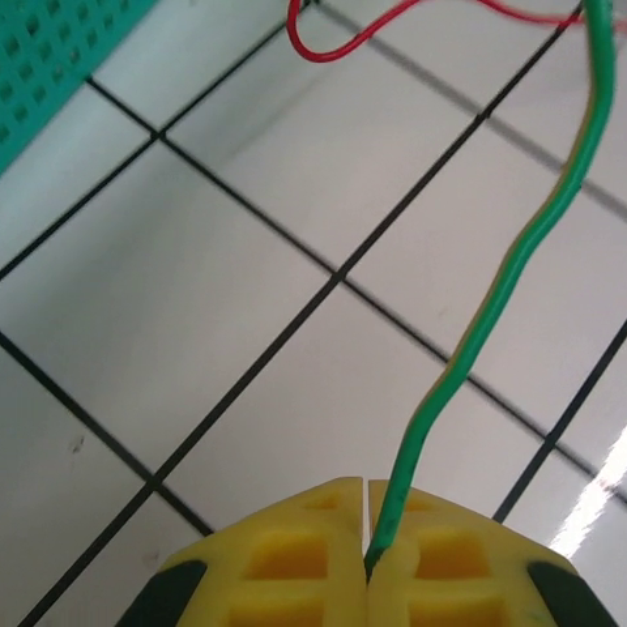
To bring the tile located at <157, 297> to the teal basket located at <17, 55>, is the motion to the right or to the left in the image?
left

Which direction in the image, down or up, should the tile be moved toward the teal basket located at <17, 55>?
up

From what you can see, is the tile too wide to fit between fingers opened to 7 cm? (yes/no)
Yes

